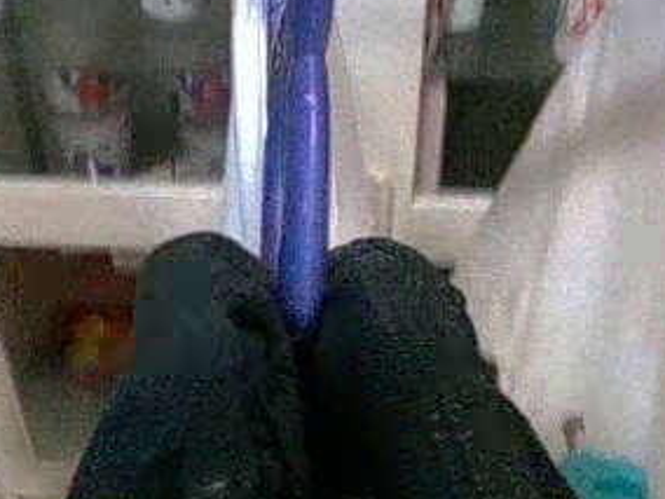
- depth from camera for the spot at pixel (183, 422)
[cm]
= 6.6
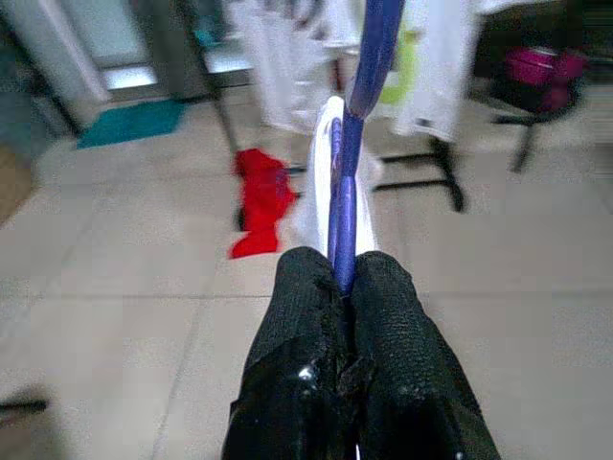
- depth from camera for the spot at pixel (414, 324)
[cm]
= 6.5
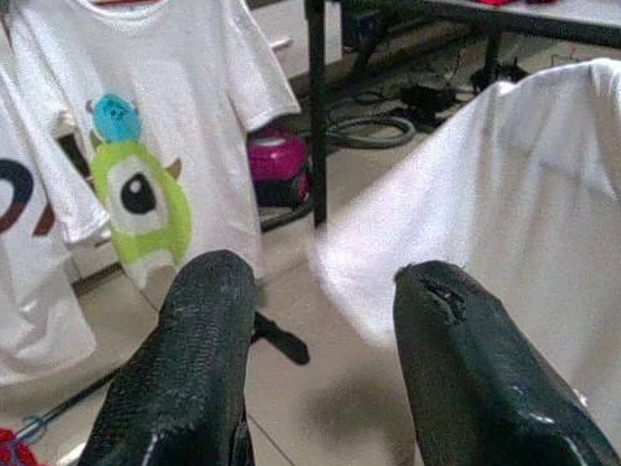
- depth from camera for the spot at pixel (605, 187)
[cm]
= 31.8
